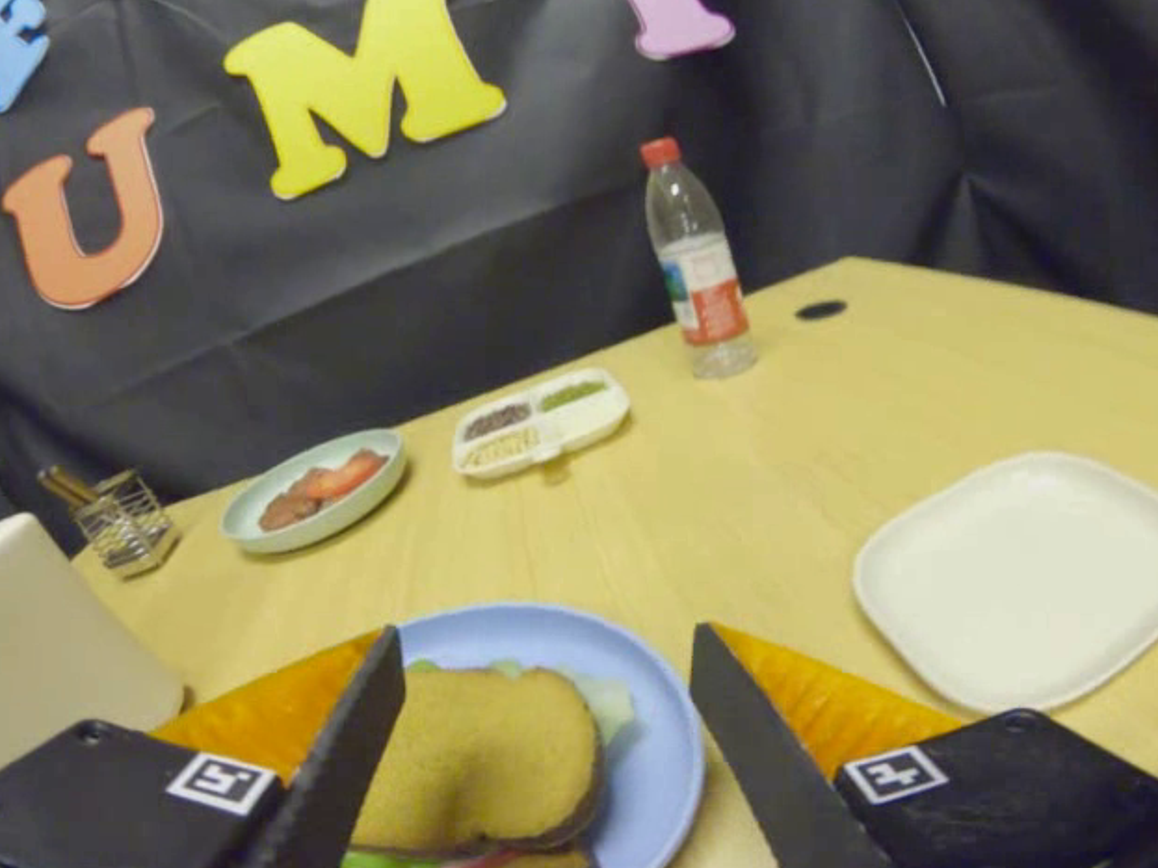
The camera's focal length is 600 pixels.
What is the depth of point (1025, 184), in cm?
68.4
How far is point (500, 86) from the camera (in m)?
0.771
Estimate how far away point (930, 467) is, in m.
0.288
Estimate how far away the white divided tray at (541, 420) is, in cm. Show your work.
True size: about 17.2 cm
Edges: (451, 458), (625, 392)
Apparent size = sqrt((625 - 451)^2 + (458 - 392)^2) = 186 px
Depth = focal length * true size / apparent size = 600 * 17.2 / 186 = 55.5 cm
